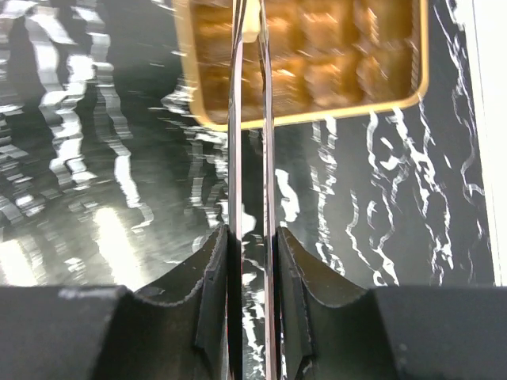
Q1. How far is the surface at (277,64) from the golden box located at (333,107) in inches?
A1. 2.4

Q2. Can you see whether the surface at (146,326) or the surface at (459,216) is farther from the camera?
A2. surface at (459,216)

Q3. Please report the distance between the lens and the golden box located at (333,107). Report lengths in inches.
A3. 11.0

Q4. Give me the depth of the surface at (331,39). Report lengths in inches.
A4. 10.6

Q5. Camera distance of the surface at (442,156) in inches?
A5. 12.3

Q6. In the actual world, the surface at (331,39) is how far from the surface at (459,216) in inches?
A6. 8.9

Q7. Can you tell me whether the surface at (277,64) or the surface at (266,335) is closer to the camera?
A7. surface at (277,64)

